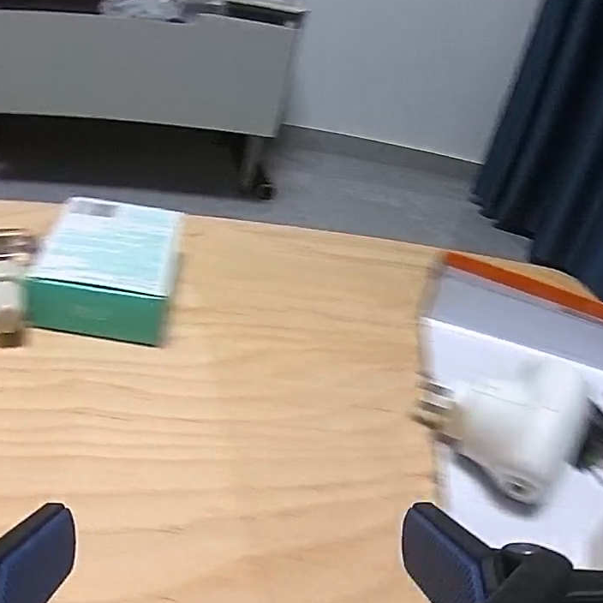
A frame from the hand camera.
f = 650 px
Input: Planning a pinch grasp on the teal carton at pixel (x=103, y=275): how wide is it (inches)? Tell me briefly.
Output: Close to 2.9 inches.
Input: how far away is the teal carton at pixel (x=103, y=275) from the camera in this shot
Report lengths in inches. Tell me briefly.
Output: Maybe 12.7 inches.
